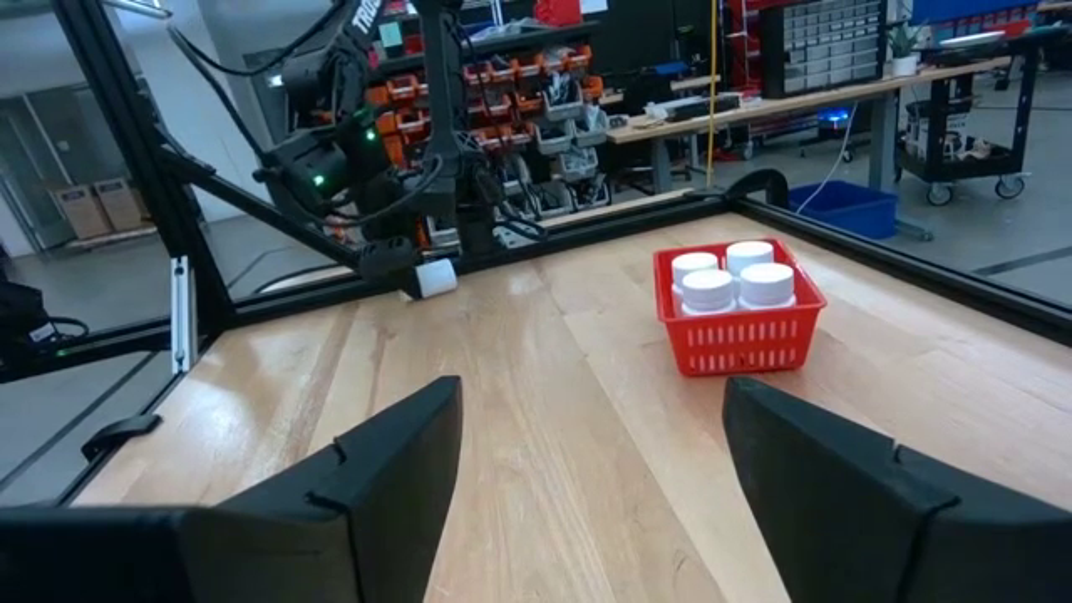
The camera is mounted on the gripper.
- the small white cylinder at column 764, row 277 depth: 388 mm.
- depth to the basket at column 749, row 340: 391 mm.
- the small white cylinder at column 764, row 277_width: 35 mm.
